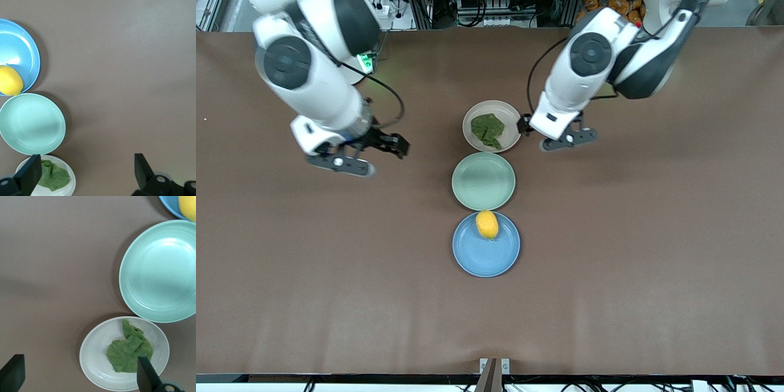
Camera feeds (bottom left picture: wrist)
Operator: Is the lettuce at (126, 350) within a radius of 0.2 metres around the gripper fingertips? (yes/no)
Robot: No
